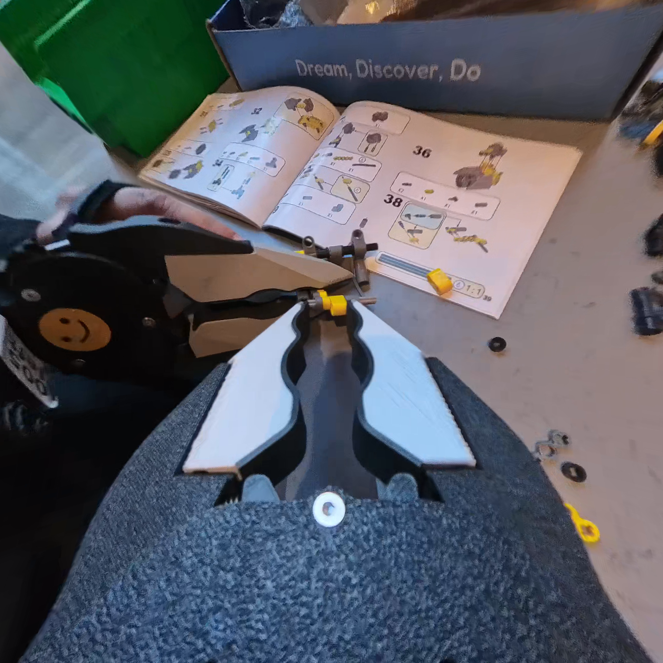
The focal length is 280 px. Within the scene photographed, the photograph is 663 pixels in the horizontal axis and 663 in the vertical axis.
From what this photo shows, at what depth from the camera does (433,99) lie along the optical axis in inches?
8.35

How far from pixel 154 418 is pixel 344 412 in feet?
0.39

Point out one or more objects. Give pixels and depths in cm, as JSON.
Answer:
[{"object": "open instruction booklet", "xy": [448, 168], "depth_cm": 19.5}, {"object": "grey table", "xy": [538, 376], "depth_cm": 14.0}]

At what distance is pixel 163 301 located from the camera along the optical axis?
0.14m

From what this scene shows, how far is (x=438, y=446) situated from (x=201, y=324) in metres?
0.14

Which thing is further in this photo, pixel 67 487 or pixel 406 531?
pixel 67 487

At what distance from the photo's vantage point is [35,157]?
6.959ft

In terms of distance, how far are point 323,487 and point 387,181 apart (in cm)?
20.2

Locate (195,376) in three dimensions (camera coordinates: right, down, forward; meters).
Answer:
(-0.085, 0.028, 0.174)

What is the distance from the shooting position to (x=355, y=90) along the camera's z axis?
233 mm

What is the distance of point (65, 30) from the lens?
0.716ft

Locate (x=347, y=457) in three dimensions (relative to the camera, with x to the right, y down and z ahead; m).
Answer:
(0.009, 0.069, 0.152)

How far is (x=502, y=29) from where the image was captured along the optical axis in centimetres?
16.1

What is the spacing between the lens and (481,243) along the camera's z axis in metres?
0.17

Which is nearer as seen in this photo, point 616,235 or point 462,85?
point 616,235

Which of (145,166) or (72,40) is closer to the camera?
(72,40)

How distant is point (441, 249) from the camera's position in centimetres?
17.8

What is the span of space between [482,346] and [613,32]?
175mm
